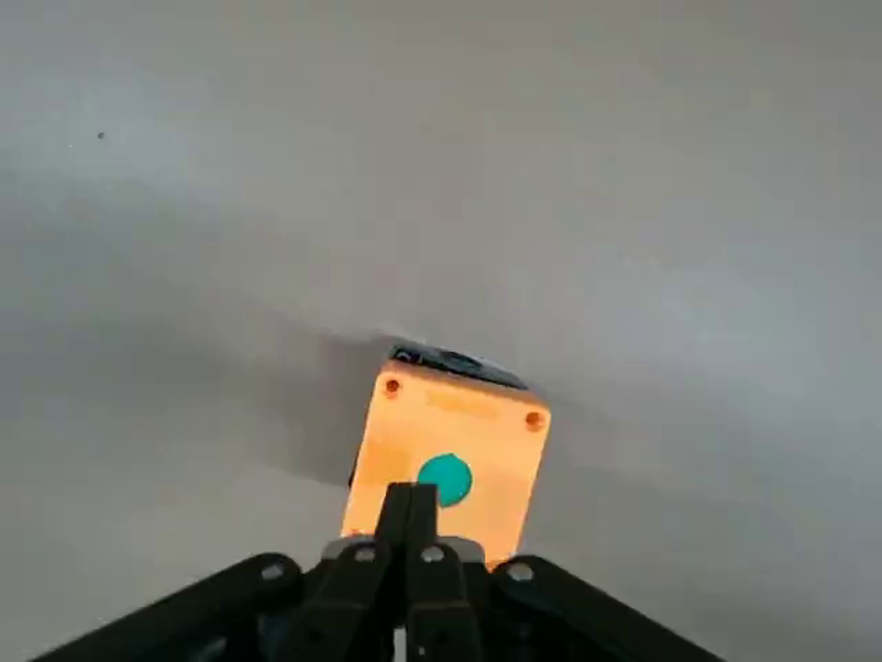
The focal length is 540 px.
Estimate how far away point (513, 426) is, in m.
0.21
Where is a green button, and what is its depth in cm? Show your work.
Pixel: (448, 472)
Endpoints: (429, 459), (465, 497)
Size in the image = √((465 − 429)² + (497 − 459)²) = 52 px
Real size ≈ 2.1 cm
Distance from the camera = focal length × real size ÷ size in the image = 540 × 2.1 ÷ 52 = 21.8 cm
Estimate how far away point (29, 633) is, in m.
0.29
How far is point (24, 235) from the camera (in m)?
0.27
